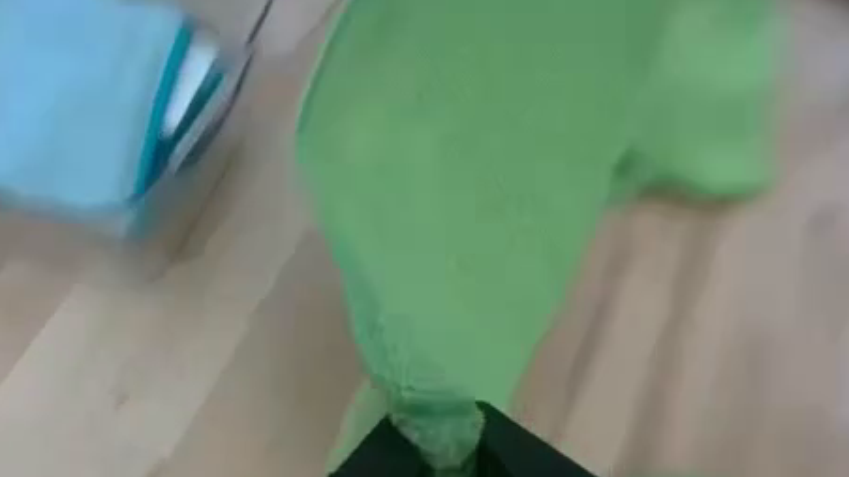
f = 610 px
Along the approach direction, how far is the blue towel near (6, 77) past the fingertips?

About 8.9 in.

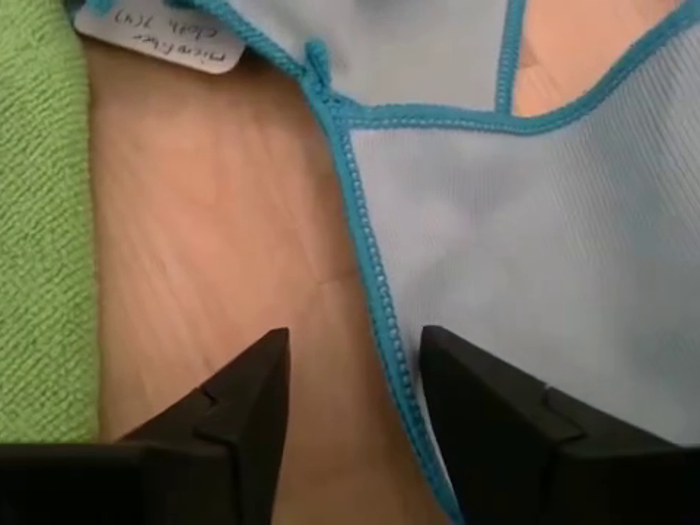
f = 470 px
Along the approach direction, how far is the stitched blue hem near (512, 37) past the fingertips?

About 2.8 in.

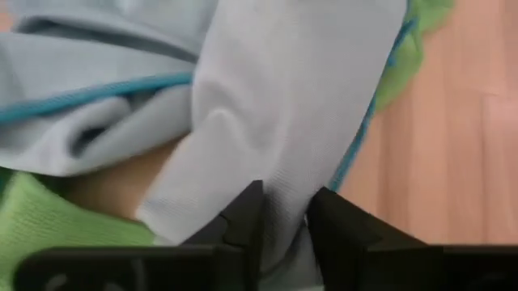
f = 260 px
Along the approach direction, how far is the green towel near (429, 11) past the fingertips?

About 4.6 in.

